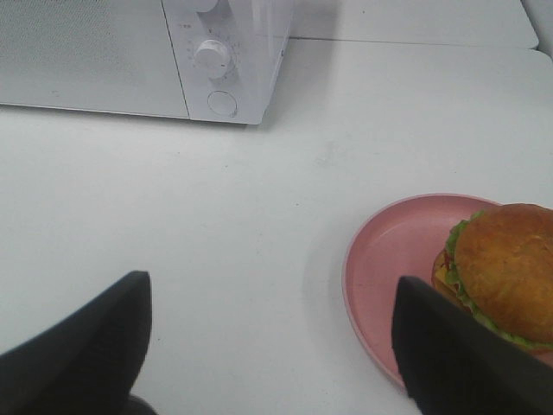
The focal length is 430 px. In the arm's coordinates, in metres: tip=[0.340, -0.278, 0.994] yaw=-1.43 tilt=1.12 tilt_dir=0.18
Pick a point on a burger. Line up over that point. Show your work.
Burger: pixel (506, 268)
Spot straight below the gripper: below the image
Gap right in the image ≈ 0.145 m
Gap up in the image ≈ 0.099 m
Image right, in the arm's axes = (cos(yaw), sin(yaw)) = (cos(-1.43), sin(-1.43)) = (0.140, -0.990)
Image up, in the arm's axes = (-sin(yaw), cos(yaw)) = (0.990, 0.140)
Move = gap right × image right + gap up × image up = 0.145 × (0.140, -0.990) + 0.099 × (0.990, 0.140) = (0.118, -0.130) m
Goal = tip + move = (0.340, -0.278) + (0.118, -0.130) = (0.458, -0.408) m
Length of the move = √(0.118² + (-0.130)²) = 0.176 m
Already lined up (within 0.02 m)? 0.176 ≥ 0.02, so no
